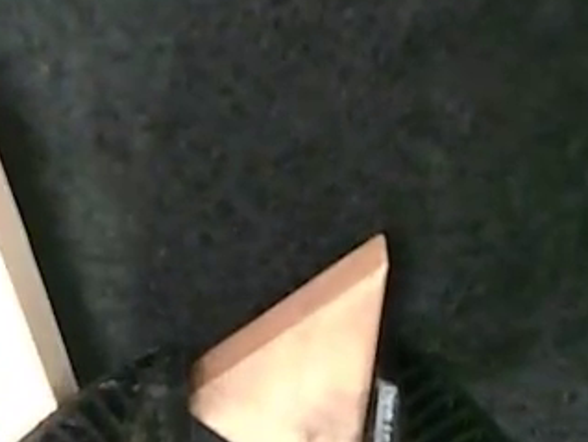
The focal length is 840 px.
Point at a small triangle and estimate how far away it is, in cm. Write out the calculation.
Pixel: (281, 387)
Opposite edges: (203, 357), (371, 382)
Size in pixels = sqrt((371 - 203)^2 + (382 - 357)^2) = 170 px
Actual size ≈ 2.3 cm
Distance from the camera = focal length * actual size / size in pixels = 840 * 2.3 / 170 = 11.4 cm
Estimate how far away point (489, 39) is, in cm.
8.9
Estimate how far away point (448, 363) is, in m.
0.117
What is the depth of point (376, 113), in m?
0.094
